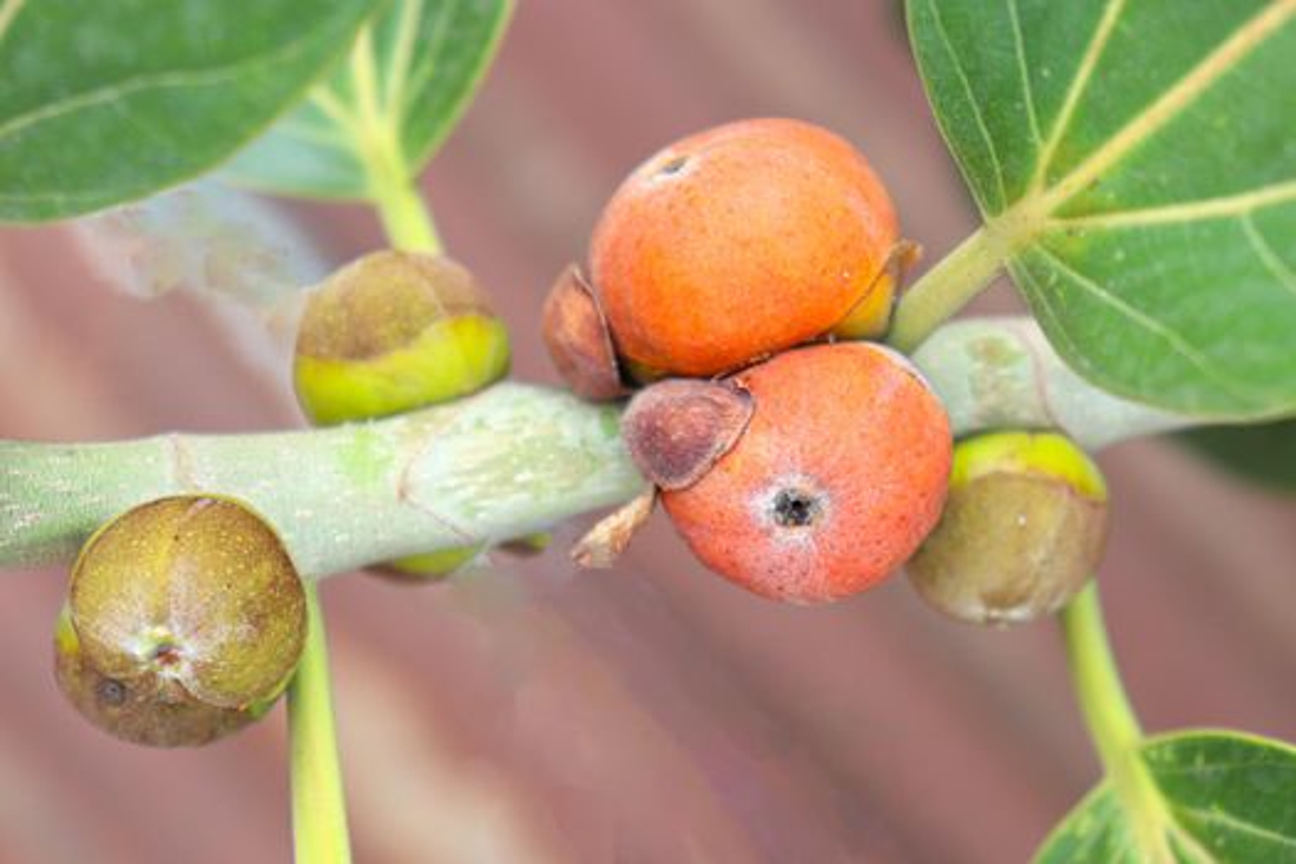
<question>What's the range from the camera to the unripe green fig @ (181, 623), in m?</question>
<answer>0.144 m.</answer>
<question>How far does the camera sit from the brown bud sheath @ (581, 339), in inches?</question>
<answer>6.3 in.</answer>
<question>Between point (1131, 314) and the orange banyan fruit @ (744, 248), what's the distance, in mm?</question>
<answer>22 mm.</answer>
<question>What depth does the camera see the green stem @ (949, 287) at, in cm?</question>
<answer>15.7 cm.</answer>
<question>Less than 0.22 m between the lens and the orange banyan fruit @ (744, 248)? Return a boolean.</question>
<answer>True</answer>
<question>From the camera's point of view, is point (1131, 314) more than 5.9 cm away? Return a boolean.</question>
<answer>True</answer>
